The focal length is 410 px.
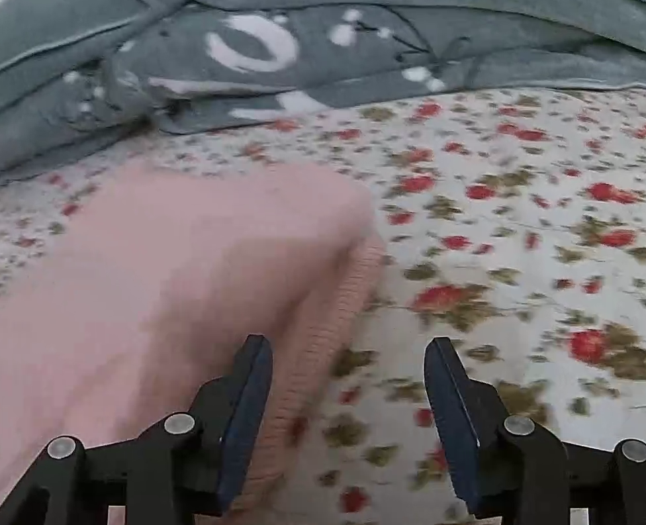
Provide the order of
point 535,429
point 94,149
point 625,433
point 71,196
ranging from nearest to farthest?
point 535,429
point 625,433
point 71,196
point 94,149

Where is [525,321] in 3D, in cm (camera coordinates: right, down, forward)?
(8.2, 2.5, 15.1)

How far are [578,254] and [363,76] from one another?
10.82 inches

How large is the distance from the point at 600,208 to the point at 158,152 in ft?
1.396

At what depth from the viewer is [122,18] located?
414 millimetres

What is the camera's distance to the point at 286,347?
0.155 meters

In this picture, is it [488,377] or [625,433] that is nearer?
[625,433]

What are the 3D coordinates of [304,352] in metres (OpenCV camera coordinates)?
(-0.008, 0.035, 0.158)

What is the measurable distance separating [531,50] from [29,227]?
56.2cm

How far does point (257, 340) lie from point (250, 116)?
1.101ft

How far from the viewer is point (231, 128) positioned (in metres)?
0.414

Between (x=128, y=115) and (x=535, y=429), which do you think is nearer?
(x=535, y=429)

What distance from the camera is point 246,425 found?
0.288 feet

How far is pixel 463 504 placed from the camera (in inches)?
4.07

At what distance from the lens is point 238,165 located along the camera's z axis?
351 millimetres

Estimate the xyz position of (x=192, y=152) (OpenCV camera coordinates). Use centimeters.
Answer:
(-13.6, -11.3, 39.9)

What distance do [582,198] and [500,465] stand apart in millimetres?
192

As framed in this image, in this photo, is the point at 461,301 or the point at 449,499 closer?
the point at 449,499

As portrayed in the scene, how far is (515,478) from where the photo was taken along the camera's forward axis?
65 millimetres

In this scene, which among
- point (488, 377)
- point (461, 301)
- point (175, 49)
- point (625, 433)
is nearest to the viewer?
point (625, 433)

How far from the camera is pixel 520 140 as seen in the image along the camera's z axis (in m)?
0.268

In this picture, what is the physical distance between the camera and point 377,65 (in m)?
0.353

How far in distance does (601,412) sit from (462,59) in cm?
33.4
